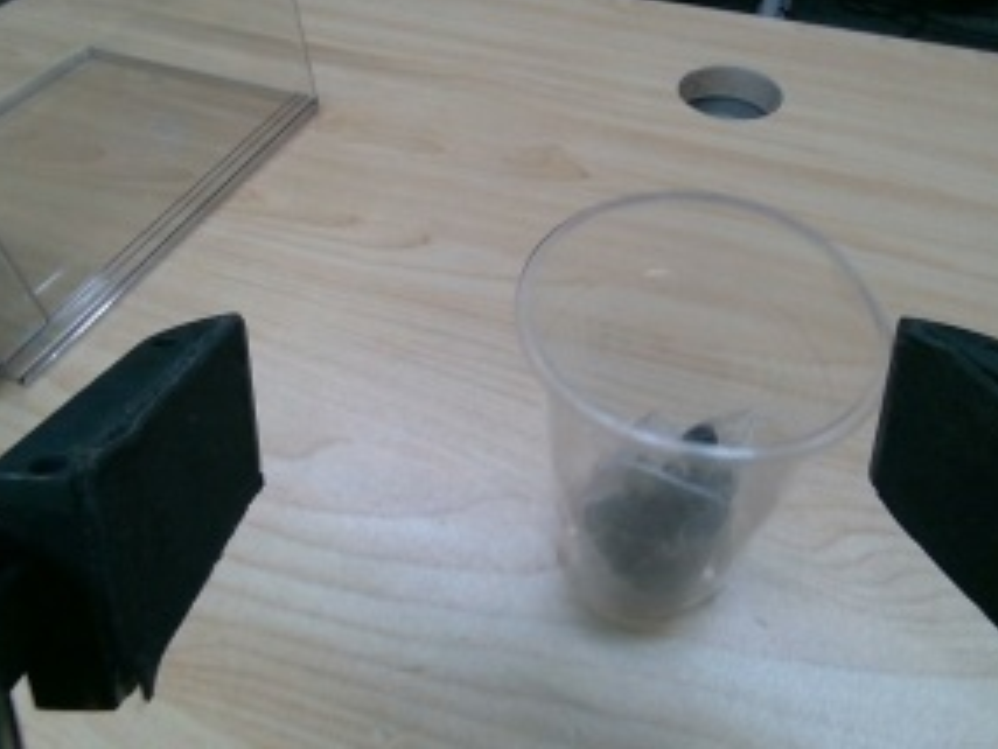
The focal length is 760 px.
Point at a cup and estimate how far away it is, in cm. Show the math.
Position in the image: (705, 327)
Opposite edges: (678, 195), (743, 543)
Size in the image = sqrt((743 - 678)^2 + (543 - 195)^2) = 354 px
Actual size ≈ 7.5 cm
Depth = focal length * actual size / size in the image = 760 * 7.5 / 354 = 16.1 cm
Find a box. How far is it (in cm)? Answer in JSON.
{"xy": [33, 68], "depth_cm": 22.6}
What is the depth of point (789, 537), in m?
0.21
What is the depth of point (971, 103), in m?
0.36
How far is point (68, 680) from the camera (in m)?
0.07
